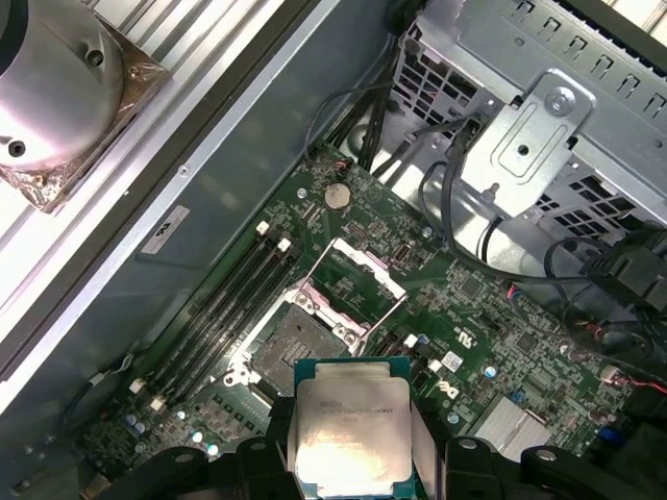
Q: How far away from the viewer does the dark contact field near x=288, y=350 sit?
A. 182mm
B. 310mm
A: B
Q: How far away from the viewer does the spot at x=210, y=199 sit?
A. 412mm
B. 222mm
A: B
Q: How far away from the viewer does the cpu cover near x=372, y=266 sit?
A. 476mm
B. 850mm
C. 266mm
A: C
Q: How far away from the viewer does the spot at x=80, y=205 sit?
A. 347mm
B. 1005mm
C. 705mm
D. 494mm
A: A
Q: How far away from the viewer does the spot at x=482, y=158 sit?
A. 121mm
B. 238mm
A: B
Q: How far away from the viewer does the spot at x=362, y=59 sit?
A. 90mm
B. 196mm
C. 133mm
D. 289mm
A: D
